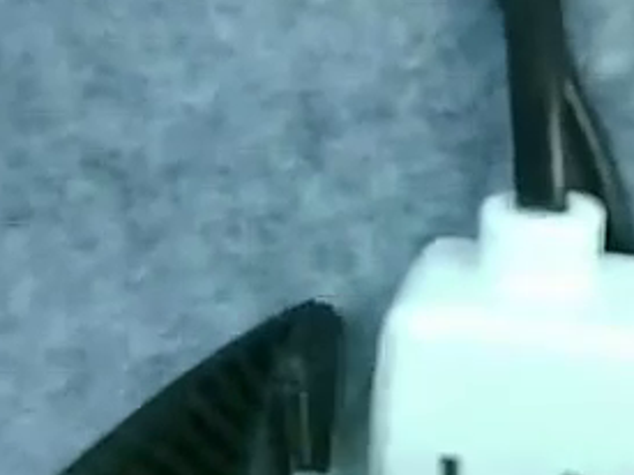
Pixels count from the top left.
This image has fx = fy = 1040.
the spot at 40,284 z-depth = 13 cm
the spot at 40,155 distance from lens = 12 cm
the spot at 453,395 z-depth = 10 cm
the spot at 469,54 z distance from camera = 11 cm
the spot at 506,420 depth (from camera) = 10 cm
